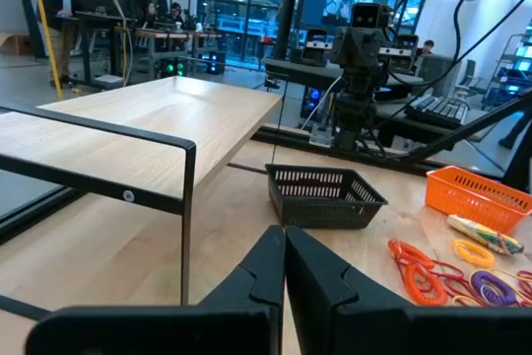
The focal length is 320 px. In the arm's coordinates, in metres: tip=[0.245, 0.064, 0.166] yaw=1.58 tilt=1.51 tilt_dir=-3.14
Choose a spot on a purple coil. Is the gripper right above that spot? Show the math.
Purple coil: at (483, 277)
Spot straight below the gripper: below the picture
Offset right in the picture ≈ 0.302 m
Offset up in the picture ≈ 0.226 m
Picture right, in the arm's axes = (cos(yaw), sin(yaw)) = (cos(1.58), sin(1.58)) = (-0.009, 1.000)
Picture up, in the arm's axes = (-sin(yaw), cos(yaw)) = (-1.000, -0.009)
Move = offset right · picture right + offset up · picture up = 0.302 · (-0.009, 1.000) + 0.226 · (-1.000, -0.009) = (-0.229, 0.300) m
Target = tip + move = (0.245, 0.064) + (-0.229, 0.300) = (0.016, 0.364) m
Length of the move = √((-0.229)² + 0.300²) = 0.377 m
Lined up (within 0.02 m)? 0.377 ≥ 0.02, so no
